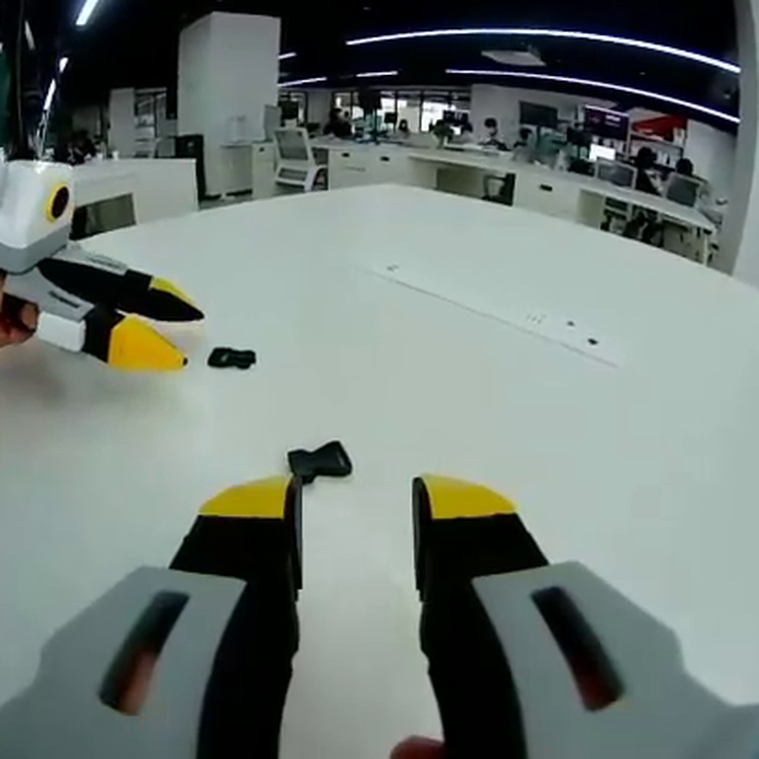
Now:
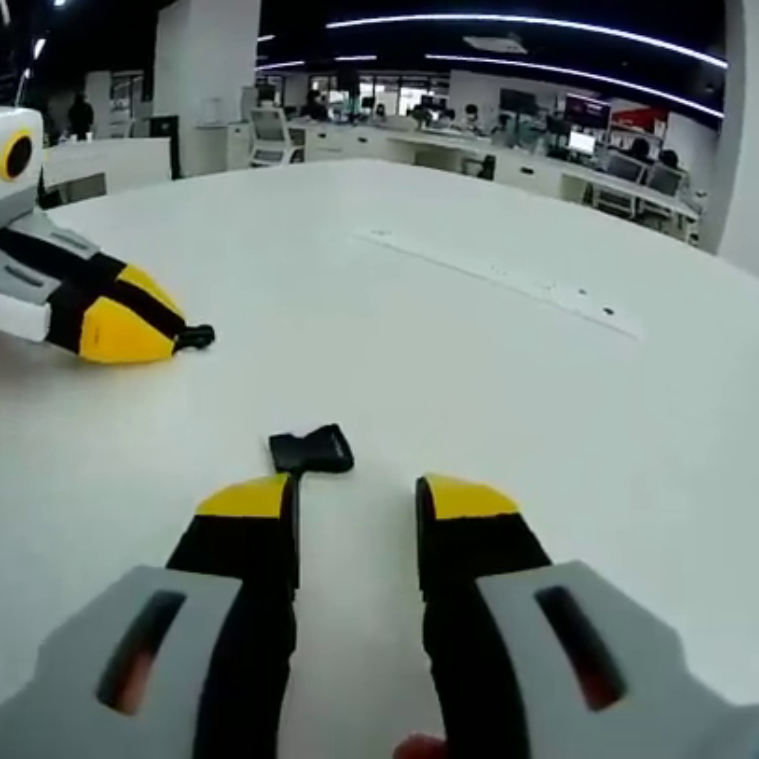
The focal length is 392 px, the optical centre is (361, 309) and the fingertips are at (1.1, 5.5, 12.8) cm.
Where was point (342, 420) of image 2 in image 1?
[344, 437]
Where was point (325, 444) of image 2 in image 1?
[330, 457]
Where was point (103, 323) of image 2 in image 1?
[127, 337]
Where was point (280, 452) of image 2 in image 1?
[296, 465]
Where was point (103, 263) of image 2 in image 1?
[134, 280]
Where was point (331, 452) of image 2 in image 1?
[334, 462]
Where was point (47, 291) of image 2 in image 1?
[83, 312]
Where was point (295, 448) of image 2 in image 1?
[307, 461]
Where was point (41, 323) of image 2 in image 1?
[78, 336]
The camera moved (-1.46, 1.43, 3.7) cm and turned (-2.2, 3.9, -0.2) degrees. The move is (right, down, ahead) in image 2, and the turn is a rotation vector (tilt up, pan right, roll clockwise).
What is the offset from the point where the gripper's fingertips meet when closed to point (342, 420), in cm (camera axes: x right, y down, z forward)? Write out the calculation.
Same point in image 1: (344, 437)
Lens distortion: small
Without the rotation = (344, 437) rotated by (2.2, -3.9, 0.2) degrees = (317, 421)
Disparity in x = 317 - 342 = -25 px
Pixels from centre = 317 - 361 = -44 px
Depth = (focal length * move right - pixels from centre * move ahead) / disparity = (392 * (-1.46) - (-44) * 3.7) / (-25) = (-572.32 - (-162.8)) / (-25) = -409.52 / (-25) = 16.4 cm
Right of the camera ≈ -0.8 cm
Down from the camera ≈ 4.8 cm
From the fingertips = (right, down, depth) - fingertips = (-0.8, 4.8, 16.4) - (1.1, 5.5, 12.8) = (-1.9, -0.7, 3.6) cm
If I closed now, would that point be between the fingertips? no
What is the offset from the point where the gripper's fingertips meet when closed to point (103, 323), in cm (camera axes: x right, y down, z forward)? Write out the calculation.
Same point in image 1: (127, 337)
Lens distortion: too large to triangulate
Depth by eye ≈ 16.0 cm
Right of the camera ≈ -12.5 cm
Down from the camera ≈ 0.7 cm
From the fingertips = (right, down, depth) - fingertips = (-12.5, 0.7, 16.0) - (1.1, 5.5, 12.8) = (-13.6, -4.8, 3.2) cm
If I closed now, would that point be between the fingertips? no
